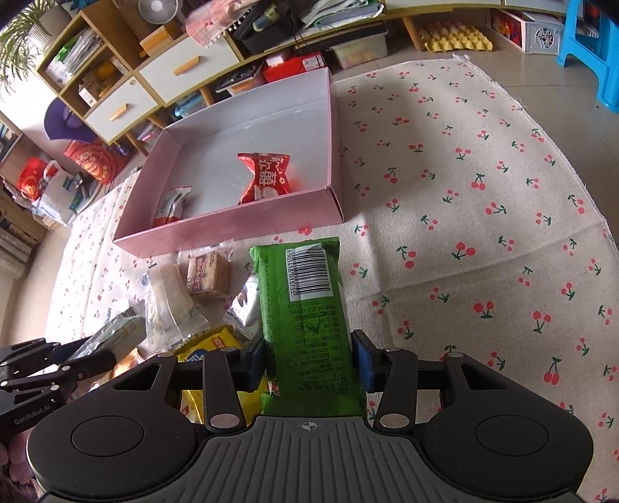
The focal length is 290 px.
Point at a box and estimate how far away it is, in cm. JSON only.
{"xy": [289, 116], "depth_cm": 32.3}
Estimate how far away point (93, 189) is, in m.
1.32
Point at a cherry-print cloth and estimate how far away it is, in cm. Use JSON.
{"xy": [478, 247], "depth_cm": 18.1}
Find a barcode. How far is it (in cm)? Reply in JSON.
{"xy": [306, 262], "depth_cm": 13.5}
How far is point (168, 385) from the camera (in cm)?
6.8
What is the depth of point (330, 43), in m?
0.79
